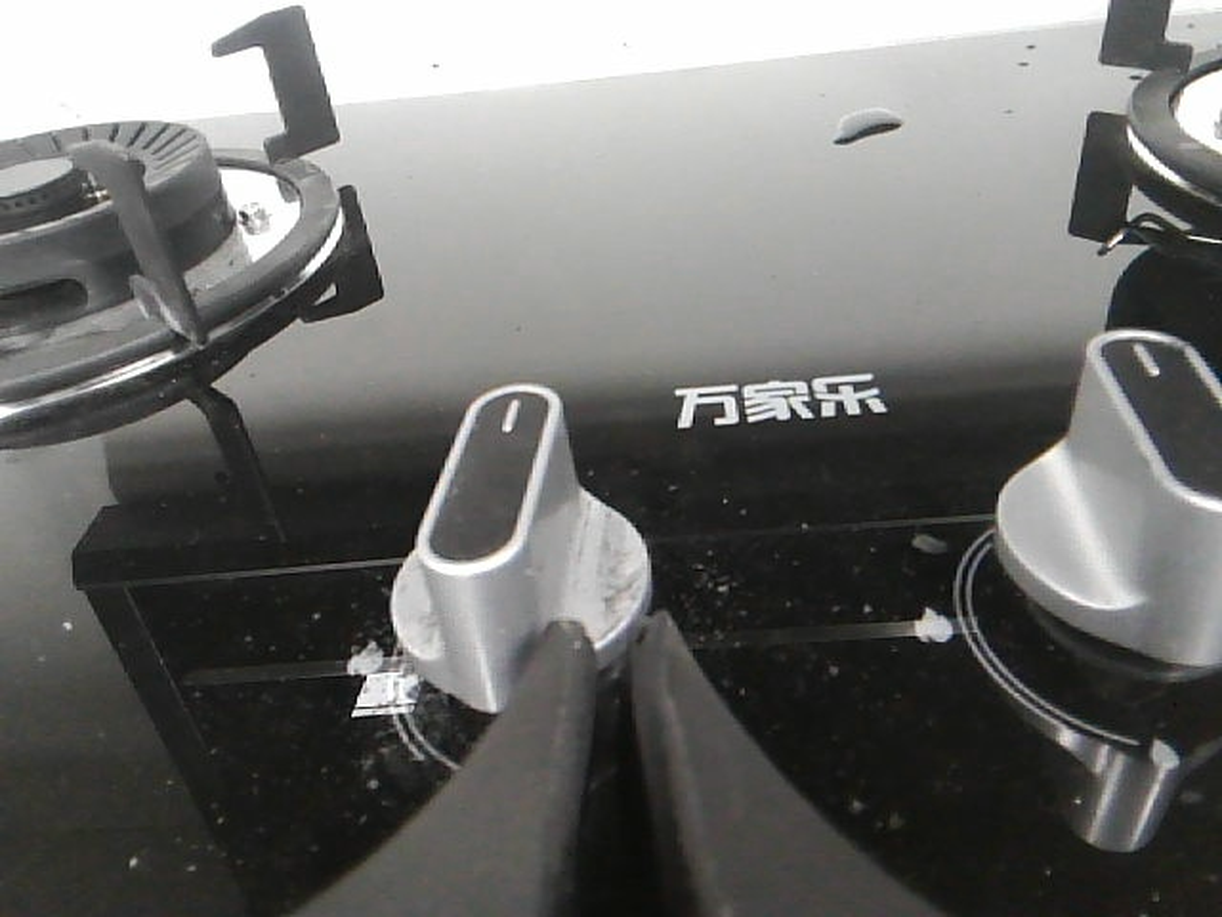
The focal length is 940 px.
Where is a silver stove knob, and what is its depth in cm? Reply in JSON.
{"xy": [501, 545], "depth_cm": 12.7}
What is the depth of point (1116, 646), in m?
0.136
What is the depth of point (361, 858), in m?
0.138
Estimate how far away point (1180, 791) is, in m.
0.131
